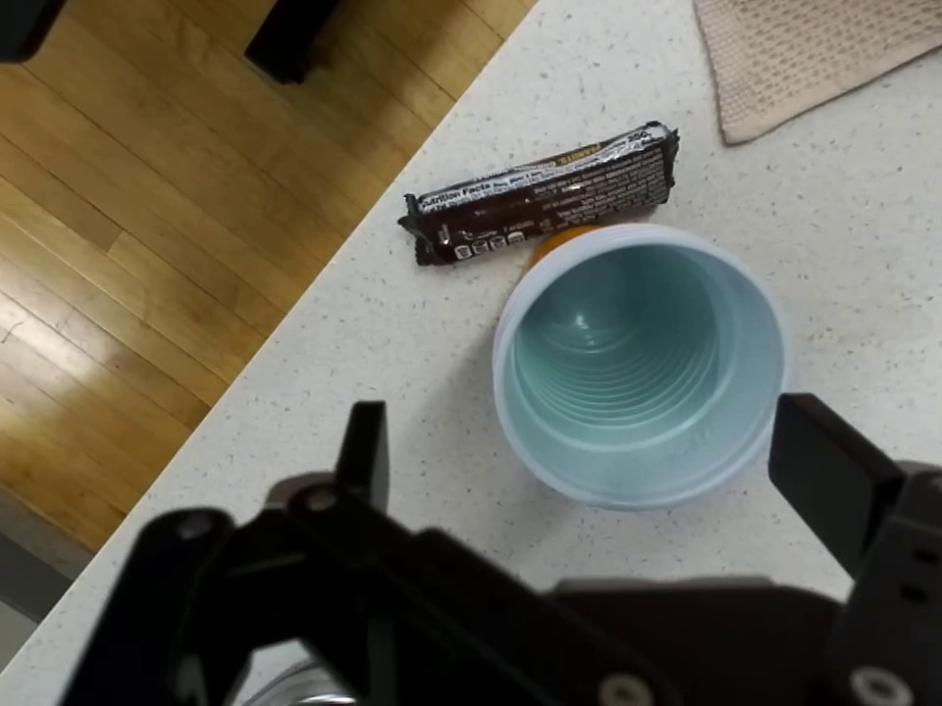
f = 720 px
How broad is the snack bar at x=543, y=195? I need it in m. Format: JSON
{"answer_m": 0.033}
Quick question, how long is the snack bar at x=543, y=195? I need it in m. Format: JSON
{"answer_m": 0.122}
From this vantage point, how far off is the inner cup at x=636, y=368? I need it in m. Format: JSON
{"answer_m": 0.324}
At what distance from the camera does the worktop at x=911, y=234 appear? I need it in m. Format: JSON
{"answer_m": 0.345}
